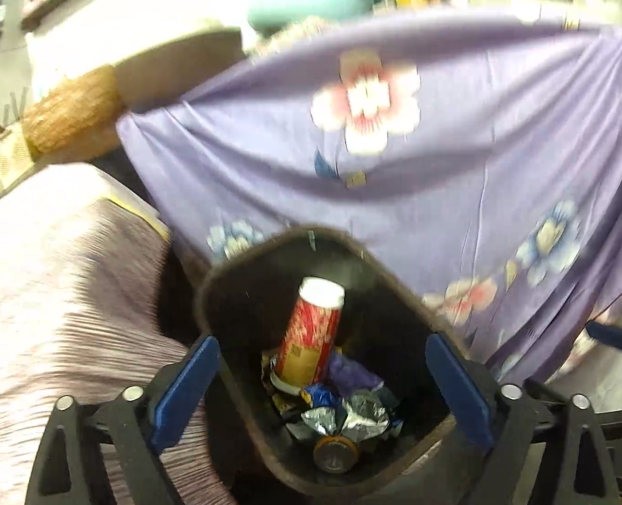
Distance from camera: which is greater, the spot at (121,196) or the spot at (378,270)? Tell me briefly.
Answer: The spot at (378,270).
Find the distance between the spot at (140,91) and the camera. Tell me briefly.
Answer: The camera is 36.9 centimeters from the spot at (140,91).
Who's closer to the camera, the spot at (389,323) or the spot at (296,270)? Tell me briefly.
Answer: The spot at (389,323) sits closer.
